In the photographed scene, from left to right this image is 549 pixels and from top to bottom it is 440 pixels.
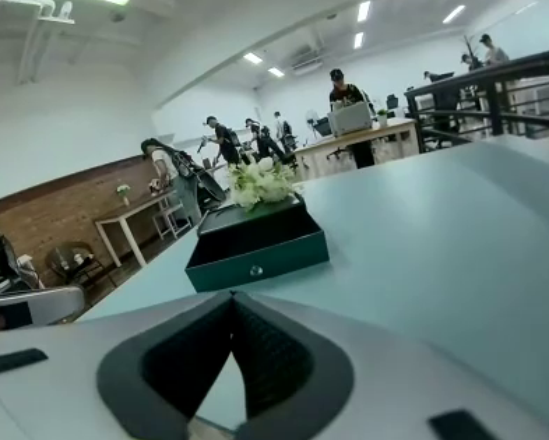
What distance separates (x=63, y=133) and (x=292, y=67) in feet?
17.939

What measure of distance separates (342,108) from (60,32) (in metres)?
3.404

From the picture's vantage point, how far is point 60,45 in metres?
1.239

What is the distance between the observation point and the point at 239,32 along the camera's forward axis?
198.0 cm

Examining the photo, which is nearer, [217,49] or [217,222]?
[217,222]

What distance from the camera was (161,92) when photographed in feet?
8.639

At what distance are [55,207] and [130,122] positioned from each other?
5.600ft

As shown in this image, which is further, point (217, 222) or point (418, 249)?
point (217, 222)

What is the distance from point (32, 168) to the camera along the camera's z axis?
1383mm

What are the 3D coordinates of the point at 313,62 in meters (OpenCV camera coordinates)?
(1.208, -4.090, 4.763)

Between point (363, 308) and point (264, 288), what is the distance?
0.477ft

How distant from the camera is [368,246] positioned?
352 millimetres

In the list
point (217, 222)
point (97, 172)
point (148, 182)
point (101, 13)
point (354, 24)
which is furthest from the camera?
point (354, 24)

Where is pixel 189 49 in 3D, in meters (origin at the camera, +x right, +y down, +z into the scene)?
(-1.098, -2.378, 2.220)

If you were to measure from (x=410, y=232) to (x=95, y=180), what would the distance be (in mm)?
3259

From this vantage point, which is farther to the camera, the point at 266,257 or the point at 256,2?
the point at 256,2

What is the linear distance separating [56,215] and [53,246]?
0.381 metres

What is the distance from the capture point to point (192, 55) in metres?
2.248

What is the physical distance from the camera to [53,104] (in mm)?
1500

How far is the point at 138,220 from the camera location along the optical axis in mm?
2793

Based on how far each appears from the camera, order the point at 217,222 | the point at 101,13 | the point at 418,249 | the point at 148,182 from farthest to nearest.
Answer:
1. the point at 148,182
2. the point at 101,13
3. the point at 217,222
4. the point at 418,249

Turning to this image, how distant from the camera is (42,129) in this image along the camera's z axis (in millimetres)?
1429

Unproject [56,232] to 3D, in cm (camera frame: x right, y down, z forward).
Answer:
(-254.3, 24.4, 171.8)
